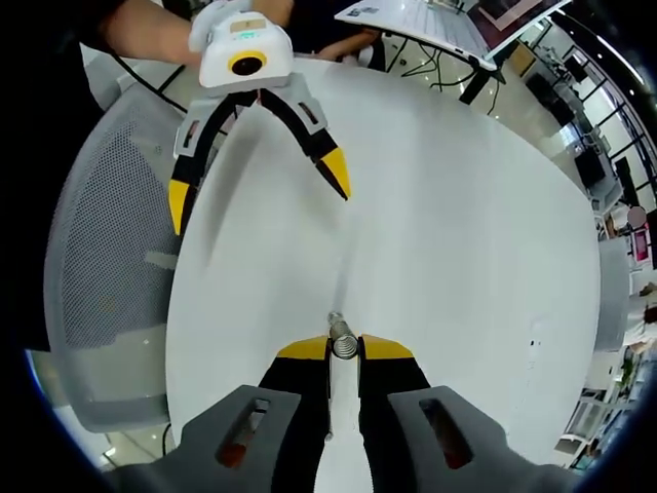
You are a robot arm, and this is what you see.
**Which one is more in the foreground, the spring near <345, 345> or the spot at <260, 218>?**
the spring near <345, 345>

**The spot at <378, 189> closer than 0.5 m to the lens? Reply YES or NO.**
YES

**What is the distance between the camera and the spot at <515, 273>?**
0.272 m

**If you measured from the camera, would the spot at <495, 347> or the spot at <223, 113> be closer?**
the spot at <223, 113>

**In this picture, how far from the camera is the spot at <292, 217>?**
0.252 m

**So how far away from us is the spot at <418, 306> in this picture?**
0.243 m

